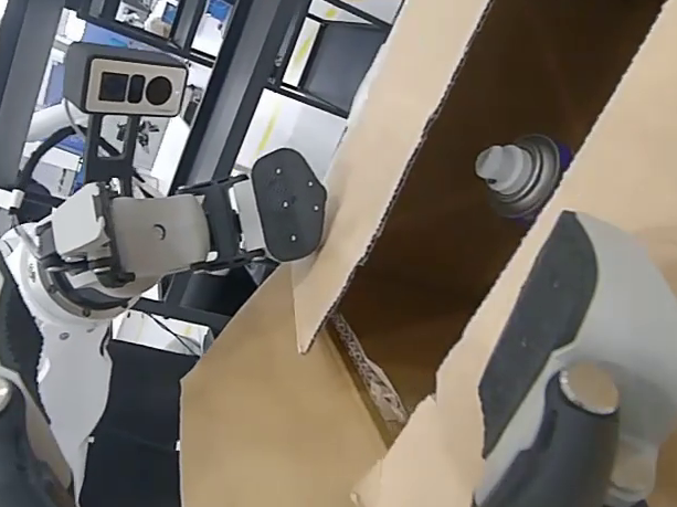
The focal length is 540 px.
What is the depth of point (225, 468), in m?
0.268
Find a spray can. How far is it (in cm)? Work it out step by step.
Position in the image: (519, 169)
Endpoints: (494, 206), (541, 135)
Size in the image = √((541 - 494)² + (206 - 135)²) = 85 px
True size ≈ 4.0 cm
Distance = focal length × true size / size in the image = 540 × 4.0 / 85 = 25.4 cm
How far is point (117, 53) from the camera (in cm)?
29.5
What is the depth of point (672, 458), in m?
0.107
